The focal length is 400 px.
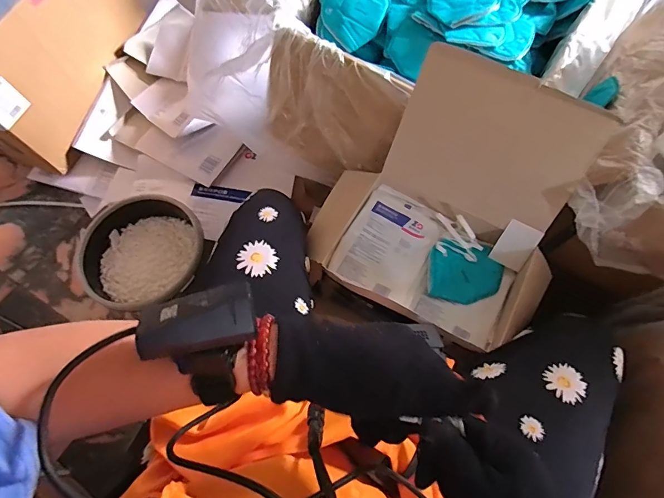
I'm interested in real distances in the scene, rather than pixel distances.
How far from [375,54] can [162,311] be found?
1.945ft

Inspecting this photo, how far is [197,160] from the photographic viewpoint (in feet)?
3.417

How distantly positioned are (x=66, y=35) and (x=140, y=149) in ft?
1.001

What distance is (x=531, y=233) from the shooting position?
582mm

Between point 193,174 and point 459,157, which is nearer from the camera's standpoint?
point 459,157

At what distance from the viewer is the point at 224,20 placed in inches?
27.34

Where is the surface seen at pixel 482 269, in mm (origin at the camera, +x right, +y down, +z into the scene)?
(228, 31, 609)

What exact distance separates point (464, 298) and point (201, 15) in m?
0.660

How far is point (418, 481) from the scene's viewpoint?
0.941 ft

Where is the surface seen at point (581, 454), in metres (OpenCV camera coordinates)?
(0.257, 0.211, 0.414)

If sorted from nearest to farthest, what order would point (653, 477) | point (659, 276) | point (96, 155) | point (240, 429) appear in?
point (240, 429) < point (653, 477) < point (659, 276) < point (96, 155)

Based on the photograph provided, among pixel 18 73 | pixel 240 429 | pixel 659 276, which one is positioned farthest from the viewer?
pixel 18 73

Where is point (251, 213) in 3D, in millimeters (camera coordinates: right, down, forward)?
(-109, -49, 546)

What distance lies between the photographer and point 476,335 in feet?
1.859

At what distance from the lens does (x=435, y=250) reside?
61.8 centimetres

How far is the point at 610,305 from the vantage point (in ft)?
1.865

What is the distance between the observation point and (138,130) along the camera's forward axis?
112.1 centimetres

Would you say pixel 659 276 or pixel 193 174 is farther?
pixel 193 174

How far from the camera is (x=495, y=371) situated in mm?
474

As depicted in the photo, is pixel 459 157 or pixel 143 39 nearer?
pixel 459 157

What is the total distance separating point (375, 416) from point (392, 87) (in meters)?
0.472

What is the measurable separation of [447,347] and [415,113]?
12.91 inches

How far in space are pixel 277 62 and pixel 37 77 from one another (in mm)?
699
